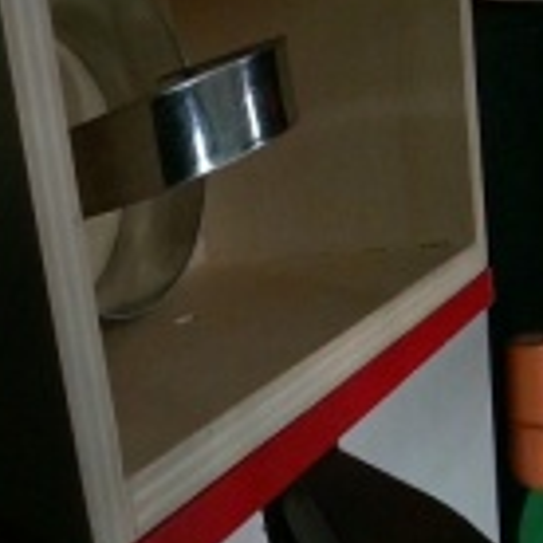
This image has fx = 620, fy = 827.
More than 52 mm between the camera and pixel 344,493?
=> yes
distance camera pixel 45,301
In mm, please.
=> Pixel 45,301 sits about 63 mm away.
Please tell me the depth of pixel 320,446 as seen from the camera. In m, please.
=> Roughly 0.099 m from the viewpoint.
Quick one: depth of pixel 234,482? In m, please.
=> I'd estimate 0.085 m.
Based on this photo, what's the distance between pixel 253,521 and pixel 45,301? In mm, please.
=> About 146 mm.
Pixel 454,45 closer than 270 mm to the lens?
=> yes
